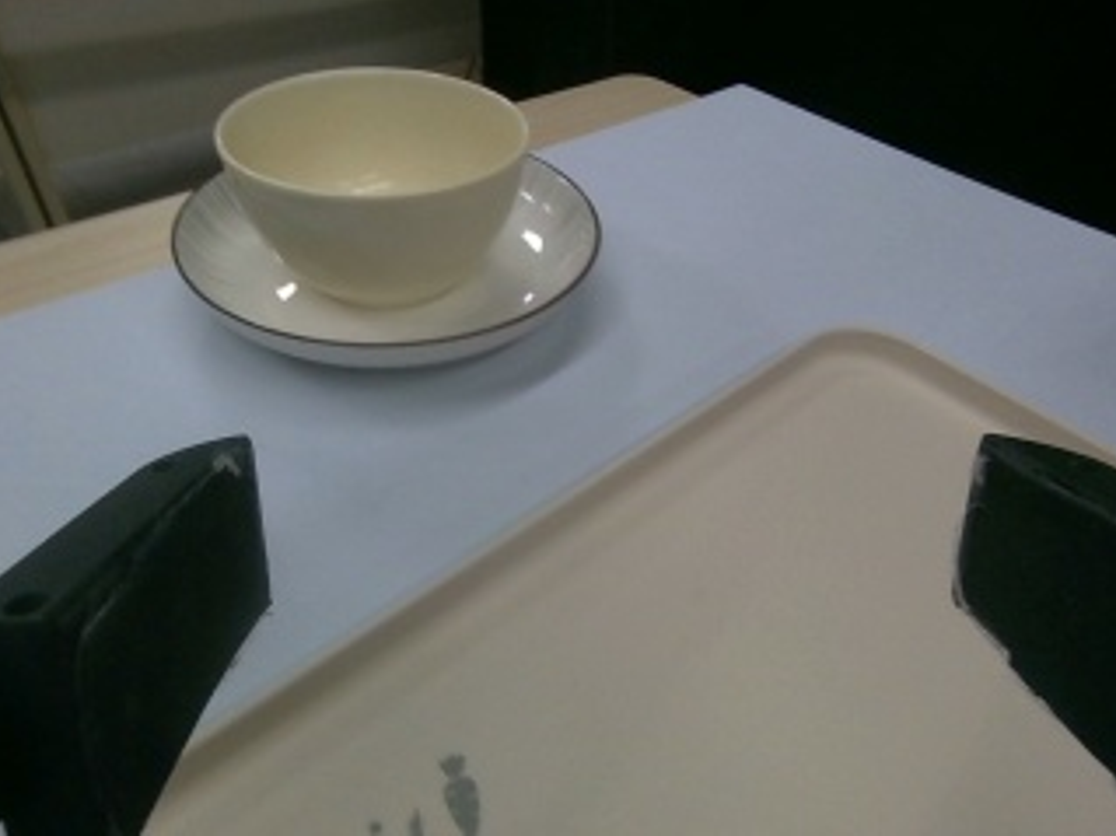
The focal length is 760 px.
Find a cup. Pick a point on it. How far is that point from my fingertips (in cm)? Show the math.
Where the fingertips would meet: pixel (596, 467), depth ~ 11.4 cm
Cup: pixel (369, 152), depth ~ 35.4 cm
Forward = object depth - fingertip depth = 35.4 - 11.4 = 24.0 cm
Right of the fingertips ~ -8.6 cm
Down from the fingertips ~ -13.1 cm
Straight-line distance = sqrt(forward**2 + right**2 + down**2) = sqrt(24.0**2 + (-8.6)**2 + (-13.1)**2) = 28.7 cm
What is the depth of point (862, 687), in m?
0.216
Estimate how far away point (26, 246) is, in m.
0.392
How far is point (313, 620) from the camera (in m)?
0.224
